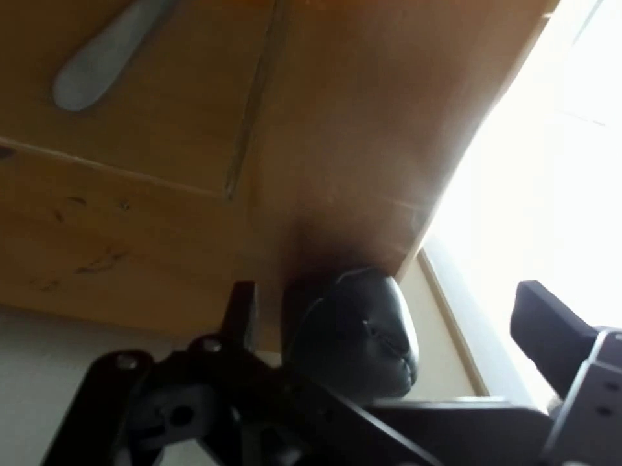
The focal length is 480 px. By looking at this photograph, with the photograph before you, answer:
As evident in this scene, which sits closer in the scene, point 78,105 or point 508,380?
point 78,105

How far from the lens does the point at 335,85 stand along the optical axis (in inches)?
6.27

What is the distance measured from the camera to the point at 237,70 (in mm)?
154

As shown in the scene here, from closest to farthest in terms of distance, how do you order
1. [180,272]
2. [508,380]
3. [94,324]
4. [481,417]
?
[481,417] < [180,272] < [94,324] < [508,380]

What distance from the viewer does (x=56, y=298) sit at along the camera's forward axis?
20.6cm

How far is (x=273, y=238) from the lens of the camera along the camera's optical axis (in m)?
0.194

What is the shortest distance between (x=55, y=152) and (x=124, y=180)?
0.082 feet

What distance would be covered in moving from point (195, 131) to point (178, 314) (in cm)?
9.1

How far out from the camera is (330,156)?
17.4 cm

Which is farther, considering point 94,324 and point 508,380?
point 508,380

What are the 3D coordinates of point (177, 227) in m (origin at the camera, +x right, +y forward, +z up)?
(-0.053, 0.188, 0.002)

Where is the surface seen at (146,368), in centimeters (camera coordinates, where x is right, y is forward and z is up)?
(-3.6, 10.4, -3.0)

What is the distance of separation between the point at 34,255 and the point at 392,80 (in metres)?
0.156

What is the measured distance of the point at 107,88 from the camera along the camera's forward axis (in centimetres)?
15.4

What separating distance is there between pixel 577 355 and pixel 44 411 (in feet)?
0.697

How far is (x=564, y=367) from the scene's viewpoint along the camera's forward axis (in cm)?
13.2

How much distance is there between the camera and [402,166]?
0.585ft

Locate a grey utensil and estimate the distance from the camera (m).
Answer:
(101,65), 0.147 m
